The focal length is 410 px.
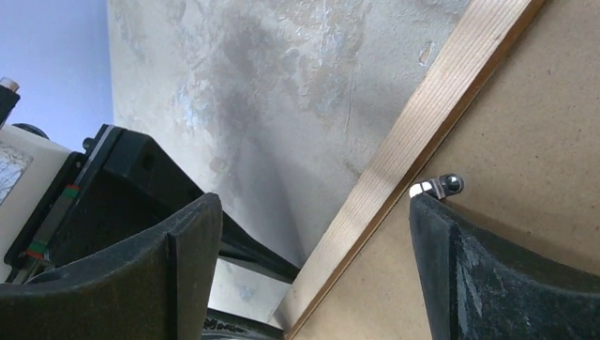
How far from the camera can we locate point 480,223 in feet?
0.47

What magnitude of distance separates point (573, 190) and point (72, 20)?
1.750 ft

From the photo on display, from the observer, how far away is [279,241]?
25.5 centimetres

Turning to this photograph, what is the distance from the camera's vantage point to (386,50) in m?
0.16

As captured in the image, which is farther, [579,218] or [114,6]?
[114,6]

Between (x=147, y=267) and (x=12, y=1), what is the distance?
1.606ft

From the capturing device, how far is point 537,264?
0.266 ft

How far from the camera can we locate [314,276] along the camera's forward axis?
0.20m

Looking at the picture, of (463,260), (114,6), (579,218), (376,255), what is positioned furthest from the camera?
(114,6)

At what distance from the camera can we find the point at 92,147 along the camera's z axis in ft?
0.60

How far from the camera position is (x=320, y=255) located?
0.19 metres

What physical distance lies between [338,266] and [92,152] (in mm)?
120

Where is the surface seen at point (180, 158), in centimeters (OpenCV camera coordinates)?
(-10.4, -1.0, 36.2)

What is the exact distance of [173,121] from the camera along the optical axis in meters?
0.36

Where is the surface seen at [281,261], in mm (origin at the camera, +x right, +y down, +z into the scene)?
(-10, 50, 225)

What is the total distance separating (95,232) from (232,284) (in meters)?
0.16

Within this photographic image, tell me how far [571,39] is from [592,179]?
4.0cm

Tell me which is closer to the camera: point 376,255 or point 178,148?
point 376,255

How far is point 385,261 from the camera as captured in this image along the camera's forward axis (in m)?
0.17

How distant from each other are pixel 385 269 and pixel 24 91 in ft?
1.62

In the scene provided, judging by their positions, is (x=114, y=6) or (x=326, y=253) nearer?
(x=326, y=253)

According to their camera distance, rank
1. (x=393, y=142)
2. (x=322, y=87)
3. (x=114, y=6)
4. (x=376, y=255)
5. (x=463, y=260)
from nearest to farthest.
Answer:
1. (x=463, y=260)
2. (x=393, y=142)
3. (x=376, y=255)
4. (x=322, y=87)
5. (x=114, y=6)

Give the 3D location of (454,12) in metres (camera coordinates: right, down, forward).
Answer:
(0.053, -0.054, 0.136)
